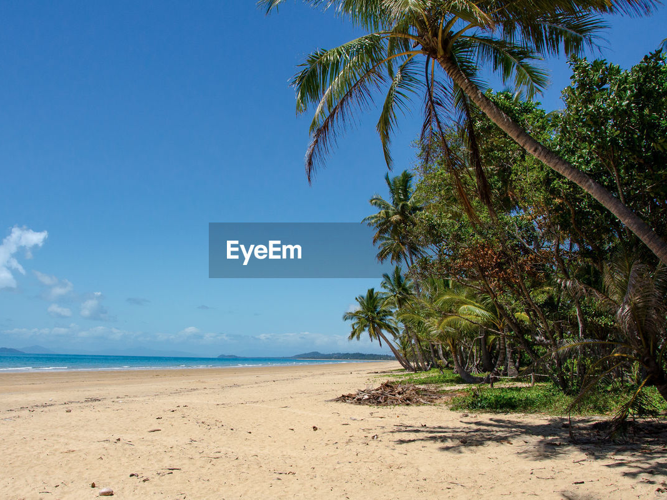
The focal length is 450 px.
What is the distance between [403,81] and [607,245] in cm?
545

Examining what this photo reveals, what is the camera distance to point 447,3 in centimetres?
613

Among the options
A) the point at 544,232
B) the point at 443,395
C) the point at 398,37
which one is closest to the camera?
the point at 398,37

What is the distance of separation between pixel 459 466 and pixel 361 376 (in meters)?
24.2

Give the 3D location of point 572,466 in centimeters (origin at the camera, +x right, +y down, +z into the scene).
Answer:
(282, 256, 539)

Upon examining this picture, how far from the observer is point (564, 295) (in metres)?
11.2

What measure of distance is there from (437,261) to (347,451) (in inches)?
296

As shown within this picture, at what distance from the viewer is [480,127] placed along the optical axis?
1057 cm

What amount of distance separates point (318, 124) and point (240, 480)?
18.6ft

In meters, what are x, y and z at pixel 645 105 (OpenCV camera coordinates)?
(4.61, -2.13, 6.75)

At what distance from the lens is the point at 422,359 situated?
30.6 meters

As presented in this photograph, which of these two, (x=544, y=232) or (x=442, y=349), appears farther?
(x=442, y=349)

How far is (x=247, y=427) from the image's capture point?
27.4 ft

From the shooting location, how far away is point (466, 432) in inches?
302

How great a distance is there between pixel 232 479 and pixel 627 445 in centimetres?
530

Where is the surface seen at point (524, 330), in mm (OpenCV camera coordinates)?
(6216, 2642, 14845)

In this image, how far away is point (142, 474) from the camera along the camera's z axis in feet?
17.2

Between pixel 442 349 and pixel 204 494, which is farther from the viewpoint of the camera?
pixel 442 349

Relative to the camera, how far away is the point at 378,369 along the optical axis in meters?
51.3

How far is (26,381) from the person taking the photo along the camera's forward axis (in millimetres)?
23632

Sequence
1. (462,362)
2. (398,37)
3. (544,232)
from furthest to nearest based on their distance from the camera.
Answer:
(462,362)
(544,232)
(398,37)

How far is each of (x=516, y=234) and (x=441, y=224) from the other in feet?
7.12
